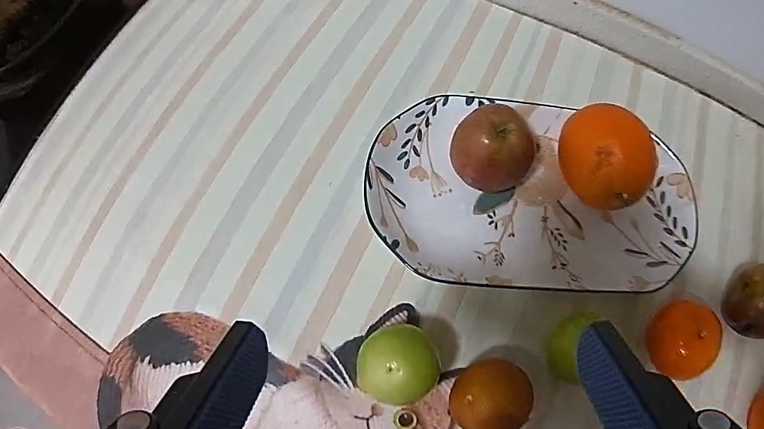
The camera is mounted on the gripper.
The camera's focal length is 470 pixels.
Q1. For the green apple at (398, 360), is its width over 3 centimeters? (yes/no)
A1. yes

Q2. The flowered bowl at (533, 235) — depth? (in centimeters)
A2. The camera is 35.8 centimeters from the flowered bowl at (533, 235).

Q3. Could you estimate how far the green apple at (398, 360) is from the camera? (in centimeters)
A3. It's 26.9 centimeters away.

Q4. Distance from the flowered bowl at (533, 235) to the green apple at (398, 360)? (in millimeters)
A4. It's about 151 millimeters.

